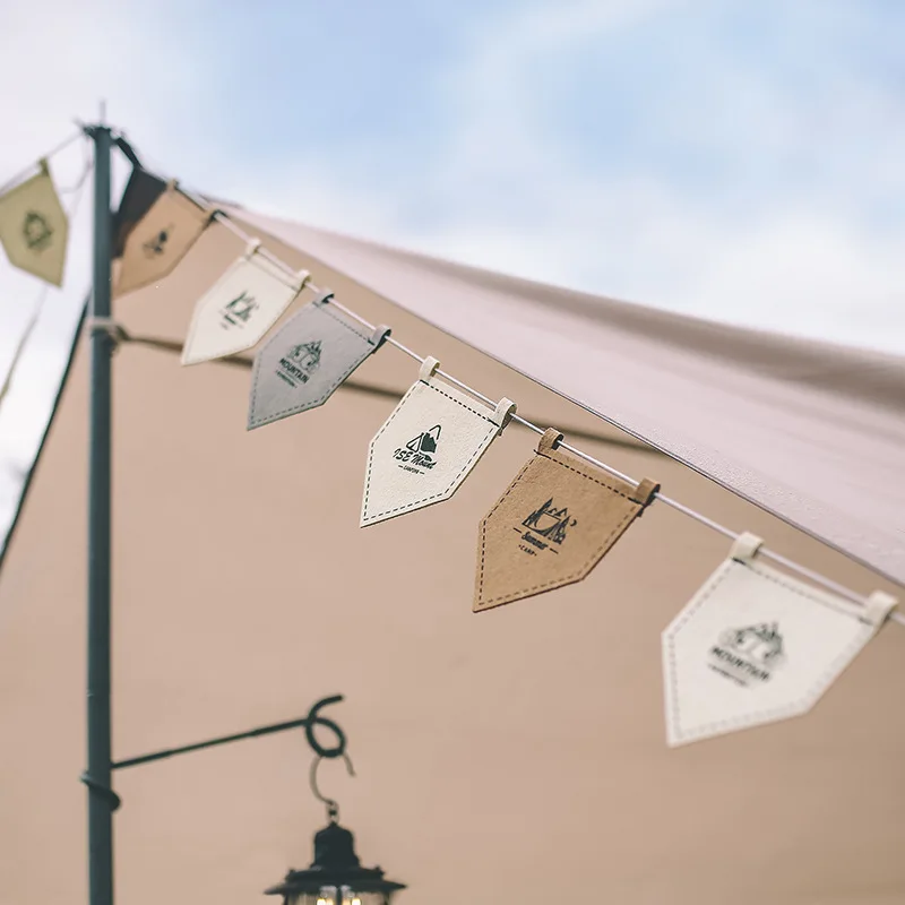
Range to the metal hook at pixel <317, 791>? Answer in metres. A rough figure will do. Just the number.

1.6

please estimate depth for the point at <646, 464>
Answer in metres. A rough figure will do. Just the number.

1.6

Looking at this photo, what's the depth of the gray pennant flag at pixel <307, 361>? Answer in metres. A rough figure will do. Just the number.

1.4

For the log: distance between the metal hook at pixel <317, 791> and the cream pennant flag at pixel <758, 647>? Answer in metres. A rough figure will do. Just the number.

0.7

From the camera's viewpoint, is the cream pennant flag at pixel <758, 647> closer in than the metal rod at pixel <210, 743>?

Yes

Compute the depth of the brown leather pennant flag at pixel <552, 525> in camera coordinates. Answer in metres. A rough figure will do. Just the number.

1.1

